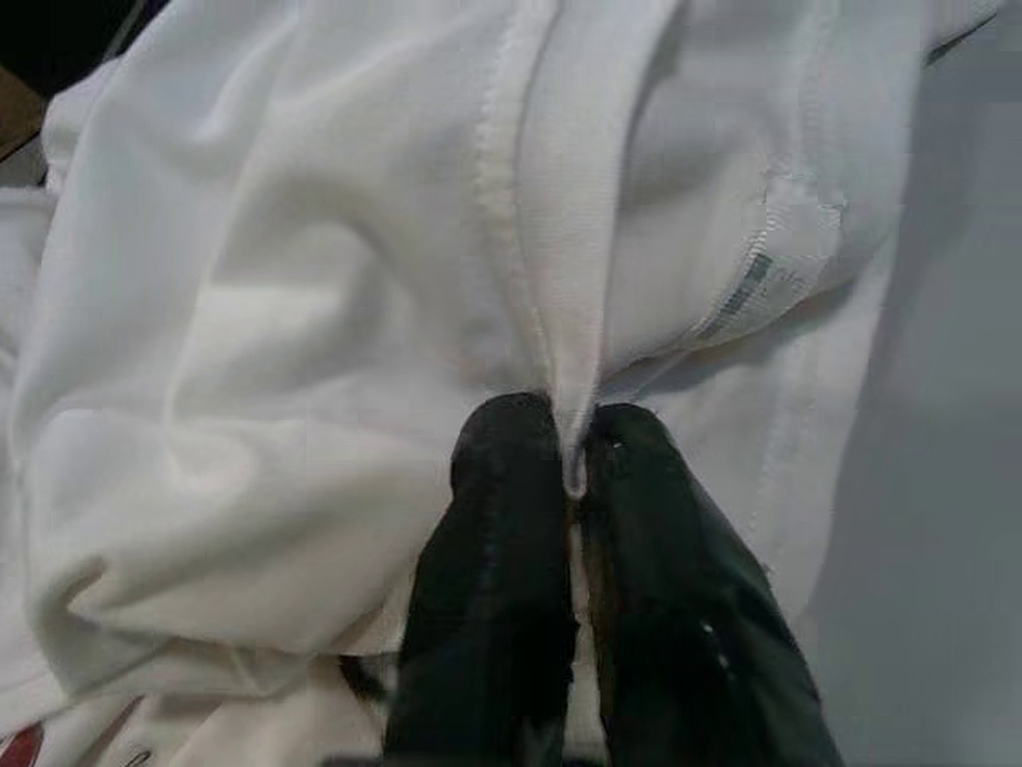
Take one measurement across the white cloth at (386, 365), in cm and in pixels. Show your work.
Actual size: about 14.9 cm
Edges: (19, 365), (864, 365)
Size in the image = 864 - 19 = 845 px
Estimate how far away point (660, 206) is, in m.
0.091
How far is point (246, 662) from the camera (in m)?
0.102
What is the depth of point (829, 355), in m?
0.114
